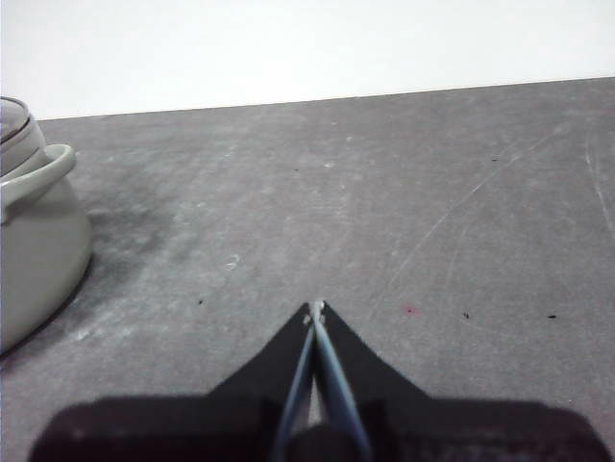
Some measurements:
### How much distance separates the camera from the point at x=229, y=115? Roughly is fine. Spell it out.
seventy-five centimetres

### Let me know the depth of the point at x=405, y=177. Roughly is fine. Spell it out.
forty-seven centimetres

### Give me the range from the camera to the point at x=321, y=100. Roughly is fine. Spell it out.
seventy-six centimetres

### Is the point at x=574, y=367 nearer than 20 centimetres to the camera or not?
nope

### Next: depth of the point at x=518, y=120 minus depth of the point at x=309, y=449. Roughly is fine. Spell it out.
forty-eight centimetres

